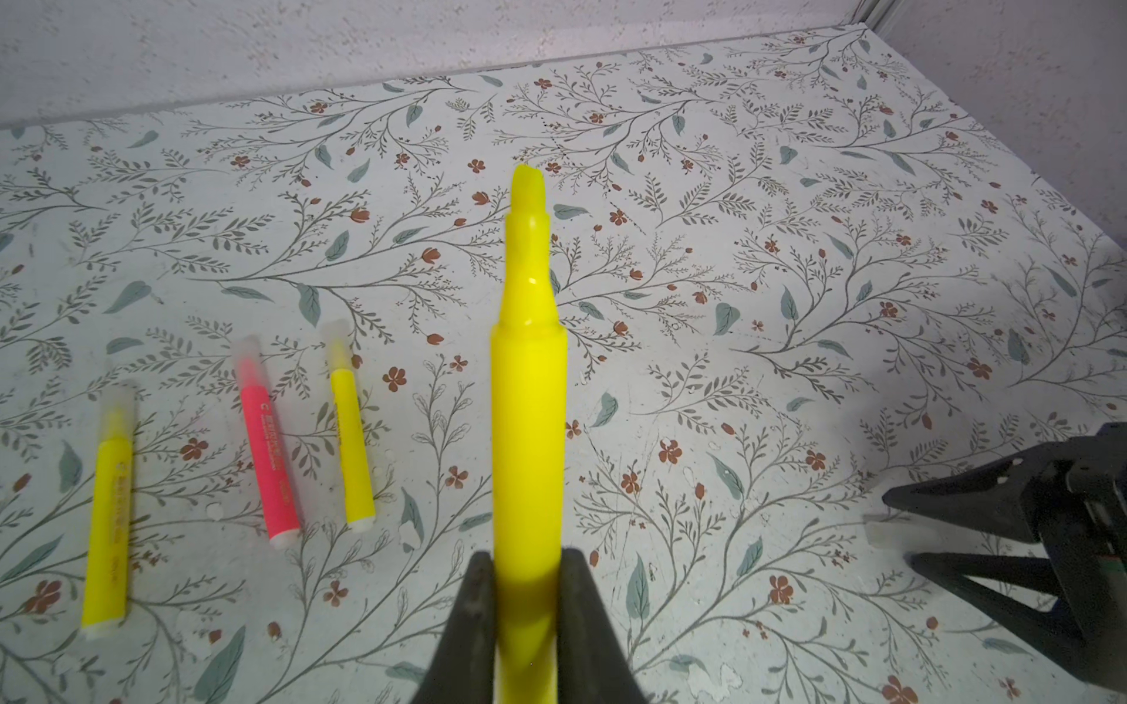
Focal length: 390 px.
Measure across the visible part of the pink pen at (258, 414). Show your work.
True size ≈ 13.7 cm
Edges: (242, 339), (287, 546)
Apparent size = sqrt((287 - 242)^2 + (546 - 339)^2) = 212 px
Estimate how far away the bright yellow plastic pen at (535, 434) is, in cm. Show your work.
True size ≈ 1.3 cm
Edges: (492, 434), (563, 434)
Apparent size = 563 - 492 = 71 px
Distance from the camera = focal length * true size / apparent size = 390 * 1.3 / 71 = 7.1 cm
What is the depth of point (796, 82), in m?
0.482
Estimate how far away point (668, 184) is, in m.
0.387
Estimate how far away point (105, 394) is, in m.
0.255
